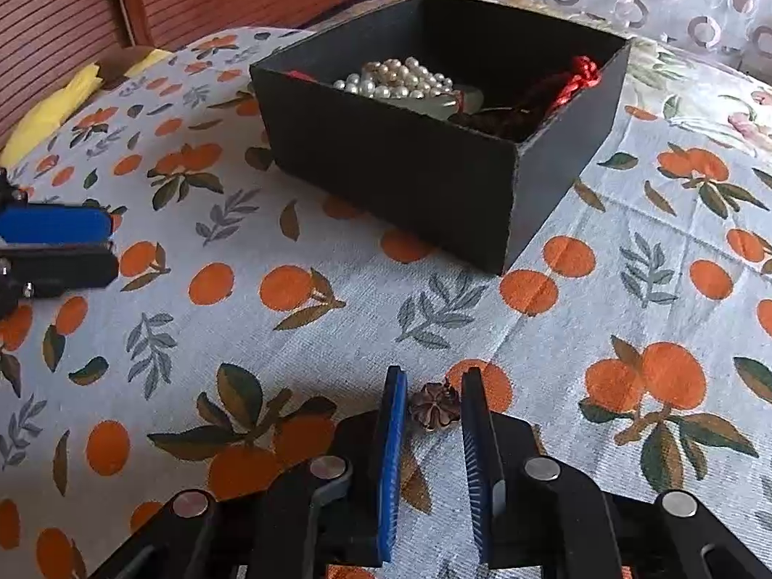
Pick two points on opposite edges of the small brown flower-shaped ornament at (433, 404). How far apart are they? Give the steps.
Physical size ≈ 1.5 cm
Endpoints: (433, 382), (435, 431)
Apparent size = sqrt((435 - 433)^2 + (431 - 382)^2) = 49 px
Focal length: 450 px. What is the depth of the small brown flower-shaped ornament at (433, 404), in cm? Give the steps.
Depth = focal length * physical size / apparent size = 450 * 1.5 / 49 = 13.8 cm
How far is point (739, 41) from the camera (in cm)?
137.7
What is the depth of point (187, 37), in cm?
76.5
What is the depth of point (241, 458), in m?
0.118
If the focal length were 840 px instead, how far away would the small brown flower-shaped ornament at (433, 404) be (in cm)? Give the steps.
Depth = focal length * physical size / apparent size = 840 * 1.5 / 49 = 25.7 cm
